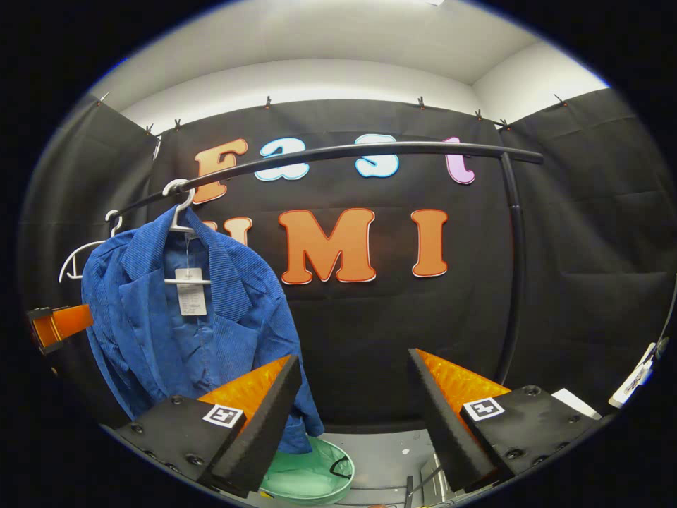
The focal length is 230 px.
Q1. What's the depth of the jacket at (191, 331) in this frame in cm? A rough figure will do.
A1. 35

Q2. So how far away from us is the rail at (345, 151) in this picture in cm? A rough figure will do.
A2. 26

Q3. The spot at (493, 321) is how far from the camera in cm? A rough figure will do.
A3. 86

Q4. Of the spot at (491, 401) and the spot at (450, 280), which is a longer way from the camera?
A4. spot at (450, 280)

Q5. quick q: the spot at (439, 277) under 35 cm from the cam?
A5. No.

